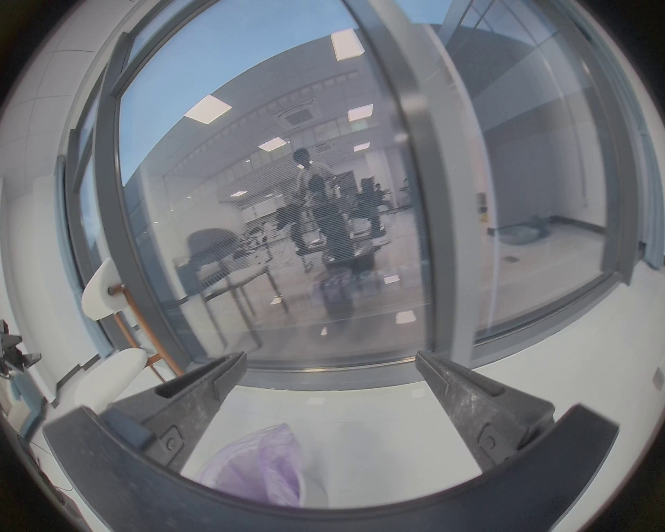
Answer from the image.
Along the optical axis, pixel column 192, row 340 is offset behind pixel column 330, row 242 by 37.3 cm.
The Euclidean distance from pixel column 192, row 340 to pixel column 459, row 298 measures 139.5 cm.
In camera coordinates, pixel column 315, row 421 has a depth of 52.7 cm.
